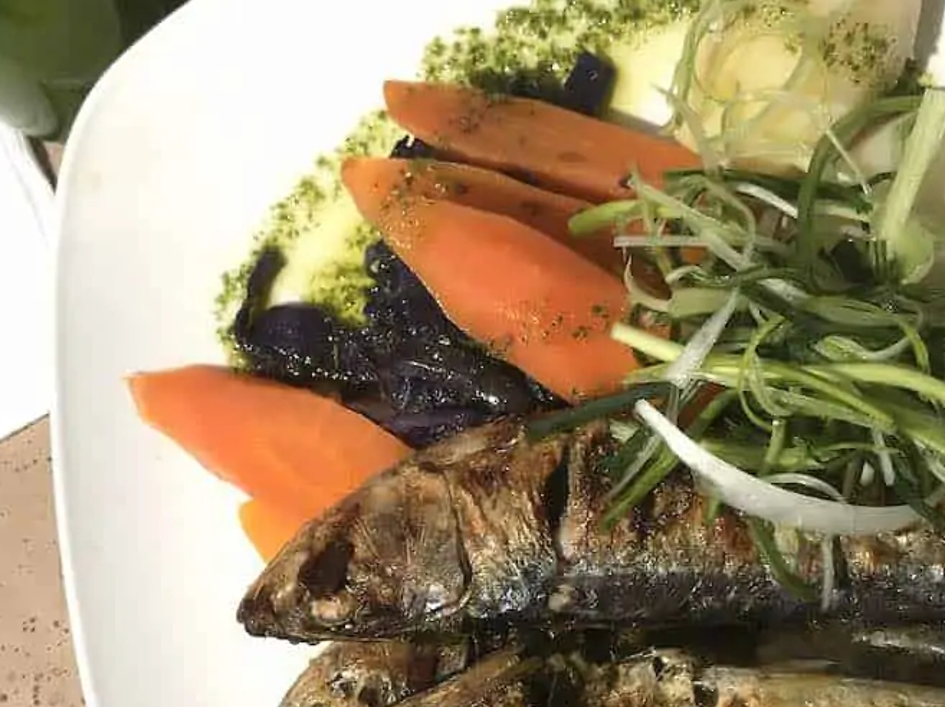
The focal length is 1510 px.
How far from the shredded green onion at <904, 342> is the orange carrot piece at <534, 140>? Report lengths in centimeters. 9.4 cm
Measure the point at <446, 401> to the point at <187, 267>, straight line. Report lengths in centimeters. 6.9 cm
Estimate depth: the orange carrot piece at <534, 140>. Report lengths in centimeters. 32.9 cm
